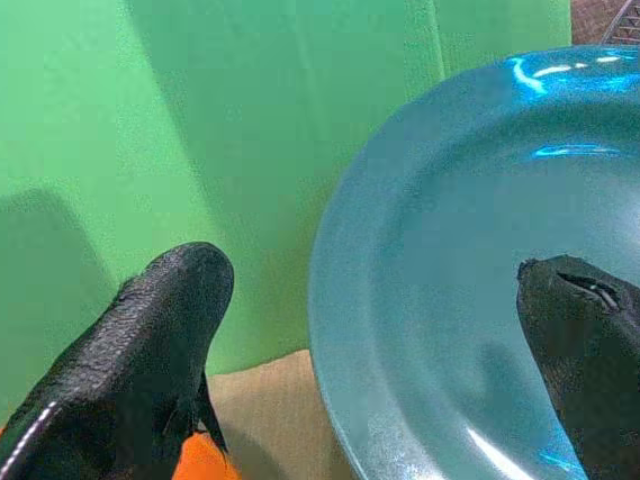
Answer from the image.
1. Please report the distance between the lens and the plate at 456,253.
The plate at 456,253 sits about 17.8 cm away.
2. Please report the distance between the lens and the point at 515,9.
The point at 515,9 sits about 26.6 cm away.
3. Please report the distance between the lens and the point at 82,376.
The point at 82,376 sits about 6.2 cm away.
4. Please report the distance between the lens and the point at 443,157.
The point at 443,157 sits about 18.7 cm away.
